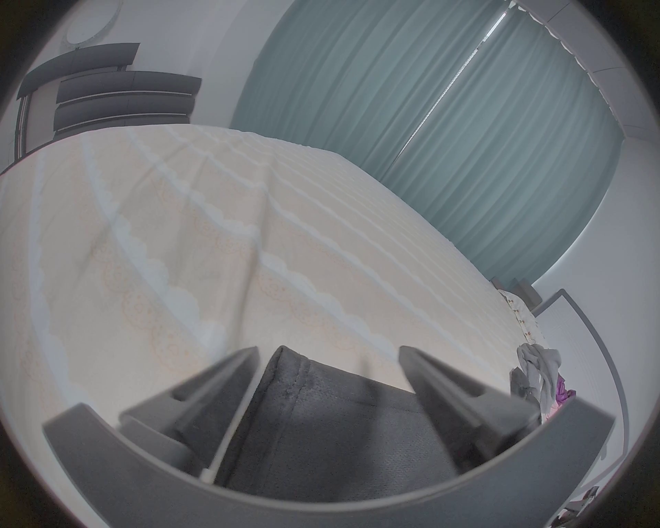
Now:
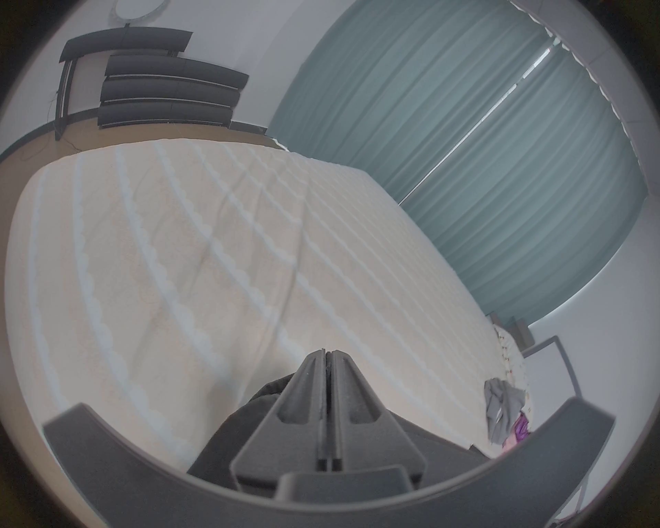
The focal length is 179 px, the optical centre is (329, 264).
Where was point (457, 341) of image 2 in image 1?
[483, 314]
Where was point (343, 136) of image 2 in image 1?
[309, 124]
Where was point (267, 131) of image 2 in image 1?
hidden
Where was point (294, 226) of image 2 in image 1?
[254, 192]
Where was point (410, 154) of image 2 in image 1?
[382, 129]
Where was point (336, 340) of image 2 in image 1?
[355, 360]
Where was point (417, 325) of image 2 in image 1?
[446, 304]
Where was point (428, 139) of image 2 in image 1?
[398, 111]
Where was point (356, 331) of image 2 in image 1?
[383, 334]
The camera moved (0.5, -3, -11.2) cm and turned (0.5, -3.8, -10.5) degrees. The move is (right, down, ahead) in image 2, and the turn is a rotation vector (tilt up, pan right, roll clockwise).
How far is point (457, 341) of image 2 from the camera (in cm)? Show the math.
Match in image 1: (483, 314)
Lens distortion: too large to triangulate
Depth by eye ≈ 46.1 cm
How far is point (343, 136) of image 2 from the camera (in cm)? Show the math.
Match in image 1: (309, 124)
Lens distortion: too large to triangulate
Depth by eye ≈ 133.4 cm
